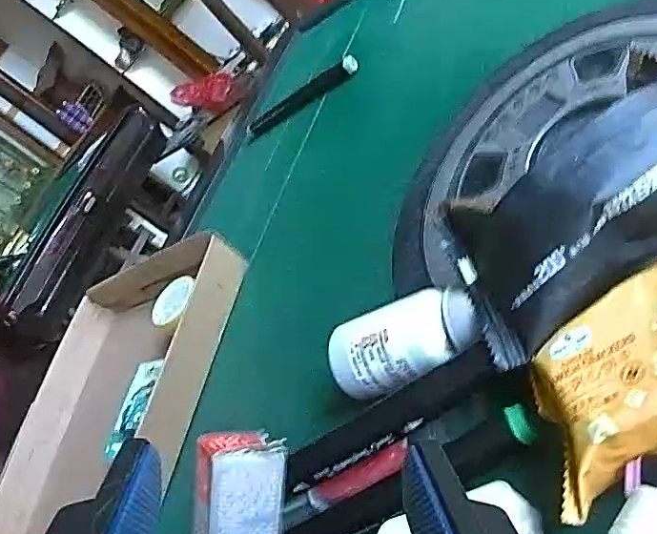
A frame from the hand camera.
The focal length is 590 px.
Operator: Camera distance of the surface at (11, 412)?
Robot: Approximately 165.4 cm.
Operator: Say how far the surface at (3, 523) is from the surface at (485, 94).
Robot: Approximately 49.4 cm.
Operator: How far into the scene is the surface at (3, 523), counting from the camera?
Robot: Approximately 40.9 cm.
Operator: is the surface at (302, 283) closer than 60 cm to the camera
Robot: Yes.
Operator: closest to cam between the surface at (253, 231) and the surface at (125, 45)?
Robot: The surface at (253, 231).
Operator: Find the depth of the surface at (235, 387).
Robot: Approximately 34.6 cm.
